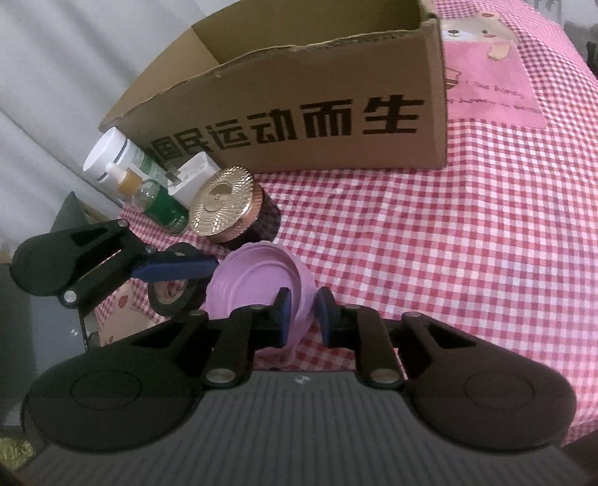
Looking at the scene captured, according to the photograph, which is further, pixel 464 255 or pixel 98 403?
pixel 464 255

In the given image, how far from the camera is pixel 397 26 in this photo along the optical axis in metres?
0.234

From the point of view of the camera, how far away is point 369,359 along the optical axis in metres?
0.063

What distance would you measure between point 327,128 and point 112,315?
0.928 feet

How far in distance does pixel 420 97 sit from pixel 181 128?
17.2 cm

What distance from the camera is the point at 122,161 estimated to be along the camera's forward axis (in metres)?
0.198

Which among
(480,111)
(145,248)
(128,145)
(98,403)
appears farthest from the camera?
(128,145)

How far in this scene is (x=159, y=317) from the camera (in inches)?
8.35

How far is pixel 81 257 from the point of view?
11.9cm

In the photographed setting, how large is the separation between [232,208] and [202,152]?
77mm

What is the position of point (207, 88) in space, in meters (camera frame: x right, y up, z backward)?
(-0.060, 0.088, -0.150)

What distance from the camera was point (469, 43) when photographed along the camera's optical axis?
0.222 metres

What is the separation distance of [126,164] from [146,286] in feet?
0.386

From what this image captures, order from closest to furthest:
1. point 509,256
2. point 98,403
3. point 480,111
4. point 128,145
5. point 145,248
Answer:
1. point 98,403
2. point 509,256
3. point 145,248
4. point 480,111
5. point 128,145

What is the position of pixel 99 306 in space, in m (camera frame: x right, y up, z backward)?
(-0.244, -0.091, -0.258)

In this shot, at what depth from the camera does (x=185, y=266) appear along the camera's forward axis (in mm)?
162

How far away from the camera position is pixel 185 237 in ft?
0.793

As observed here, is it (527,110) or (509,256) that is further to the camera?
(527,110)

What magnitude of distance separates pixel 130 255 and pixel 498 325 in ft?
0.688

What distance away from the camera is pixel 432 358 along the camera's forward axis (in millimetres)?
60

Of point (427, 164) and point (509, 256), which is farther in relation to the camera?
point (427, 164)

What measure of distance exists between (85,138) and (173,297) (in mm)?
1096

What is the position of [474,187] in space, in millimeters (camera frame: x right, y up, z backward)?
(110, 28, -155)
